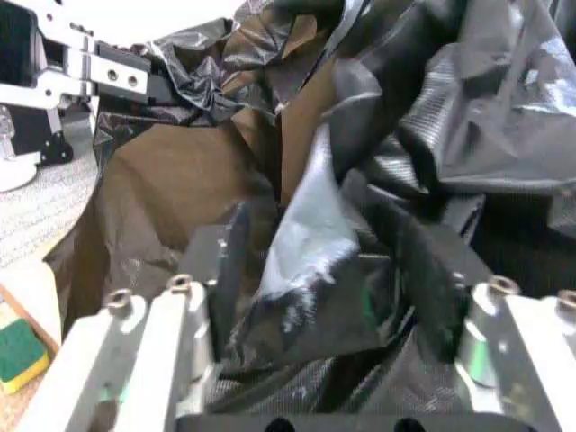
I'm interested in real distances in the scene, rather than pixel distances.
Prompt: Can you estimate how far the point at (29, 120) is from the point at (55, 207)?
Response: About 28.3 cm

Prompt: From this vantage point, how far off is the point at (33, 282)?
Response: About 59.5 cm

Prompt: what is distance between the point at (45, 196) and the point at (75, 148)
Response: About 26.0 cm

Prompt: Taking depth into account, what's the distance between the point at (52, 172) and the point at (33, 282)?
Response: About 50.9 cm

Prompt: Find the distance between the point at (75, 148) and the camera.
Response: About 109.4 cm

